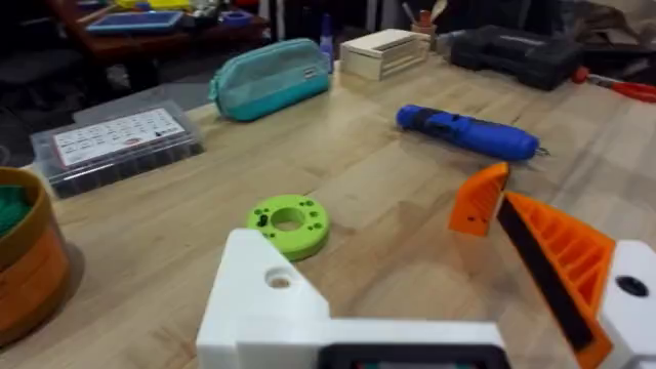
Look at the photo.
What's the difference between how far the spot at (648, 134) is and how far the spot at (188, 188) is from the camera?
approx. 0.13 meters

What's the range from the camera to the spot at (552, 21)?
approx. 0.90 meters

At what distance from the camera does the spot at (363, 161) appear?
approx. 0.53 meters

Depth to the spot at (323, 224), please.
approx. 0.40 meters

